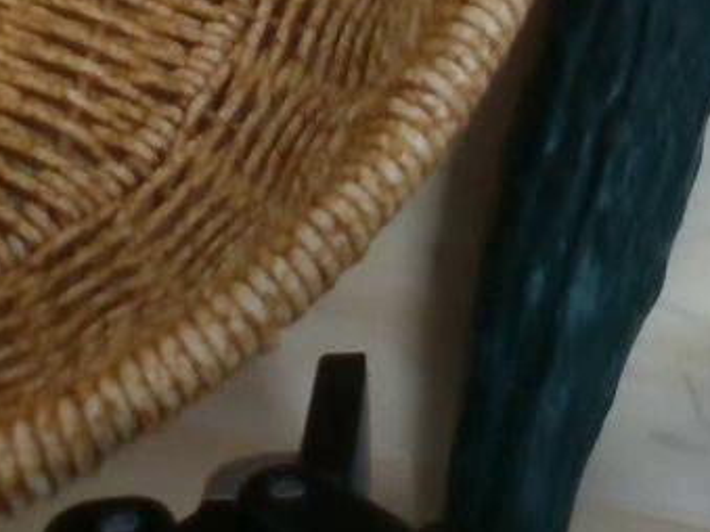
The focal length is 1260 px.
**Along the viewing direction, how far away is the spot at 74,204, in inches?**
It's 8.8 in away.

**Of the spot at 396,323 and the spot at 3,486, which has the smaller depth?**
That's the spot at 3,486.

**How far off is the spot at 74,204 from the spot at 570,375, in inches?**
It comes to 3.5 in.

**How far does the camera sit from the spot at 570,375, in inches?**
Depth: 8.0 in.

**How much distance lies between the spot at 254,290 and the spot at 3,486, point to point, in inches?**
My estimate is 1.4 in.

